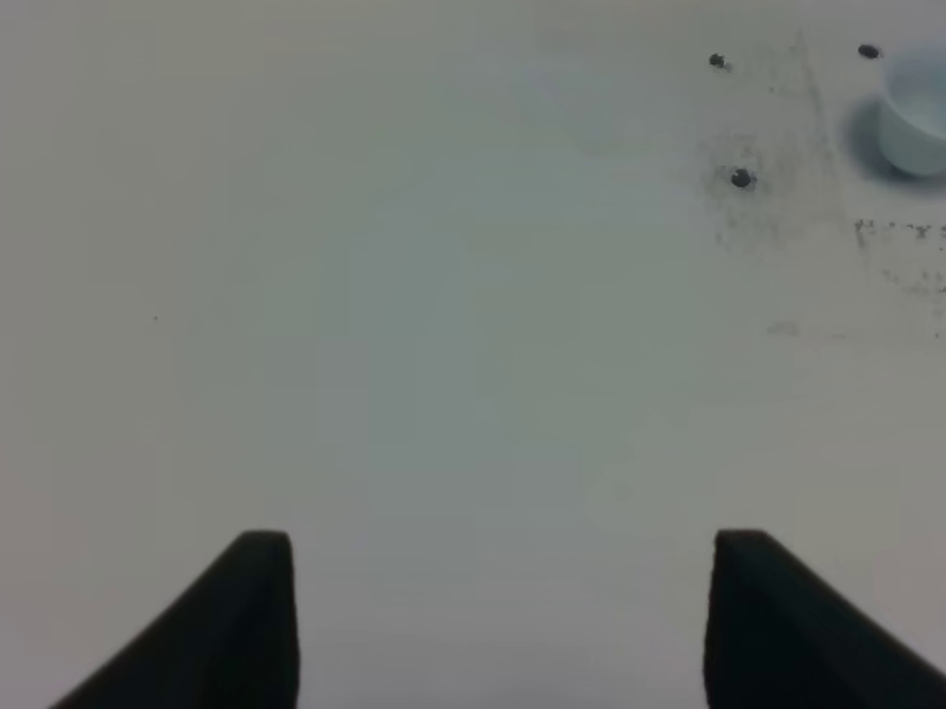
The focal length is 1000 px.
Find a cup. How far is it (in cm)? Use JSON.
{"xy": [945, 91], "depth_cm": 44.8}
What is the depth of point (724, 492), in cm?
37.1
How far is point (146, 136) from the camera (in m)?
0.45
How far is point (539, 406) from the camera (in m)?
0.39
